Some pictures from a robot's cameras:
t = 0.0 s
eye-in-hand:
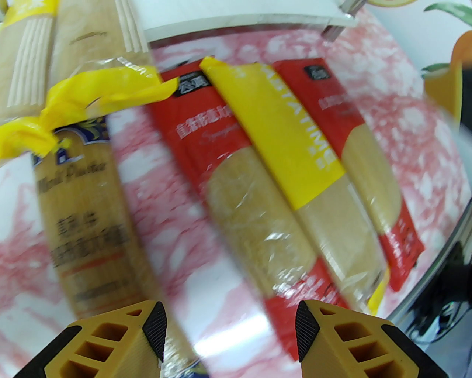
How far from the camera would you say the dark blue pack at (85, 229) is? 6.1 inches
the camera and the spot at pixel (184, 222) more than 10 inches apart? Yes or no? no
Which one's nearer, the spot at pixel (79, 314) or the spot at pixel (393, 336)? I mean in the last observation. the spot at pixel (393, 336)
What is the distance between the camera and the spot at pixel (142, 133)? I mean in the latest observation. 8.3 inches
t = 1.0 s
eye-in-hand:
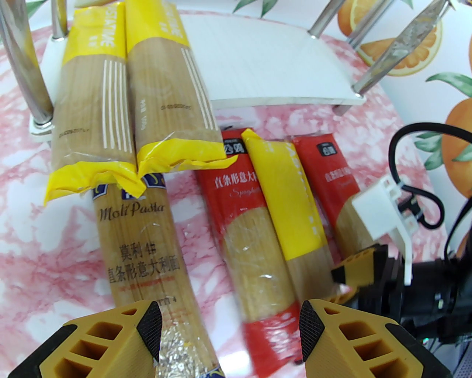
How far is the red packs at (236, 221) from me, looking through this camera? 9.8 inches
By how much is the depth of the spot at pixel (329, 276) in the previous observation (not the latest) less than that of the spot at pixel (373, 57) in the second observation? 16.4 inches
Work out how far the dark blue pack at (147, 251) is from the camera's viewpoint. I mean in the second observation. 8.3 inches
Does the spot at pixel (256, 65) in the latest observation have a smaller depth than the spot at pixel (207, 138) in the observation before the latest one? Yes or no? no
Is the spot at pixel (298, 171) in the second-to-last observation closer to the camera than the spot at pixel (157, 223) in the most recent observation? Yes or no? yes
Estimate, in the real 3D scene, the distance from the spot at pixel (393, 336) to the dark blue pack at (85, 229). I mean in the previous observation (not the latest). 7.3 inches
